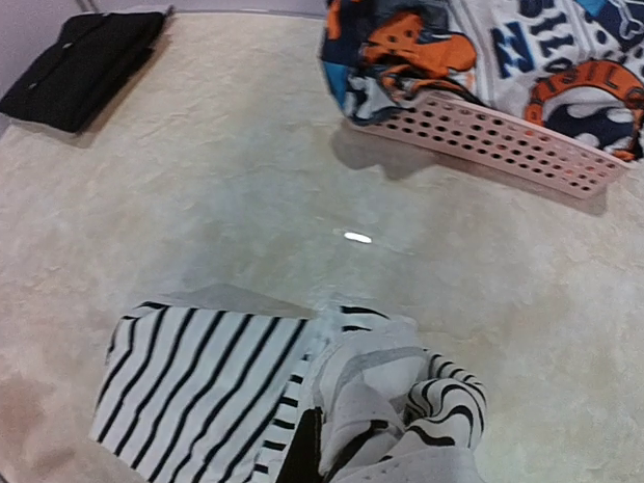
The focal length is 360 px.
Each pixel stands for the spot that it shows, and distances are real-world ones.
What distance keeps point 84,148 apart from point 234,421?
378 mm

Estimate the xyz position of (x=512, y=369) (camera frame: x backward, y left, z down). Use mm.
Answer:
(-254, -159, 106)

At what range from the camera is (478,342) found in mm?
265

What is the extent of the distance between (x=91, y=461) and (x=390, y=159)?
414 mm

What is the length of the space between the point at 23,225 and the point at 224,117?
0.301m

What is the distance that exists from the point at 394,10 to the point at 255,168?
19.6 cm

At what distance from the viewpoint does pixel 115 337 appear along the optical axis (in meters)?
0.268

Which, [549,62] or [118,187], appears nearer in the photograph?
[549,62]

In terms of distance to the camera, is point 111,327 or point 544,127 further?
point 111,327

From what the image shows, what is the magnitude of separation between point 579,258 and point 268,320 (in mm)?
295

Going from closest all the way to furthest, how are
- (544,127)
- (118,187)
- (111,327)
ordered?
1. (544,127)
2. (111,327)
3. (118,187)

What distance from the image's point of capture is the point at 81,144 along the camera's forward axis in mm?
381

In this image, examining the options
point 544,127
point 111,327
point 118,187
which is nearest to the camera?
point 544,127

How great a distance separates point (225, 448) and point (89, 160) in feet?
1.189

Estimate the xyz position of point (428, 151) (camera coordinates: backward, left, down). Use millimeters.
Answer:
(-335, -106, -90)

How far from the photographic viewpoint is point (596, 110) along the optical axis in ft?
0.780

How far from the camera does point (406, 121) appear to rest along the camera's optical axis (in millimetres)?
305

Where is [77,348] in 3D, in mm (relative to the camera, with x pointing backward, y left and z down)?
(-283, 242, 106)

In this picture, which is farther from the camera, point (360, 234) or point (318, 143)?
point (318, 143)

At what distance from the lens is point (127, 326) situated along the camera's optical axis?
26.3 cm

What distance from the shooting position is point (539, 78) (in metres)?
0.223

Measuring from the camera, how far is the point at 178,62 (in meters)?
0.418

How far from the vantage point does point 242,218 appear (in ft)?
1.052
